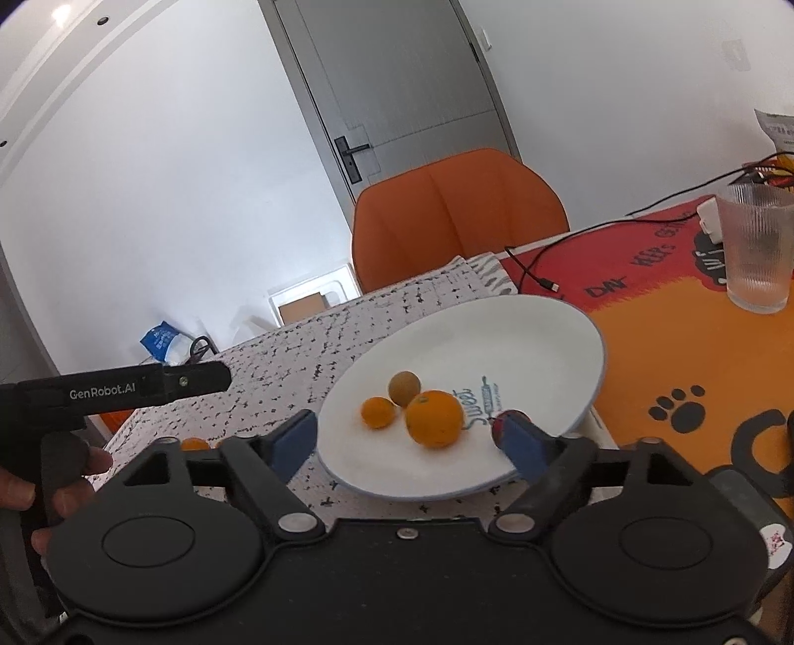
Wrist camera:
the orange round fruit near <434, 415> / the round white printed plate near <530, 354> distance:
96 millimeters.
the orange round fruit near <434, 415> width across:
38 millimeters.
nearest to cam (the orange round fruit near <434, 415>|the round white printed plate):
The orange round fruit.
